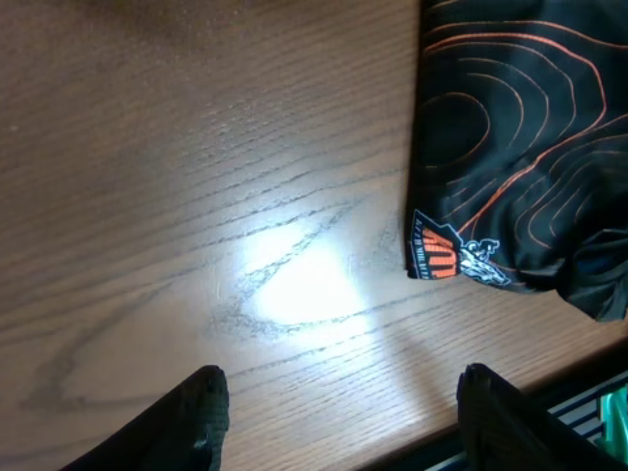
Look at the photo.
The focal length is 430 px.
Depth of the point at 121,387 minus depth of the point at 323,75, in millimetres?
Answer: 47
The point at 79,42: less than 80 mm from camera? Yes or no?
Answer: No.
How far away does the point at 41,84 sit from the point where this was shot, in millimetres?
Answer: 194
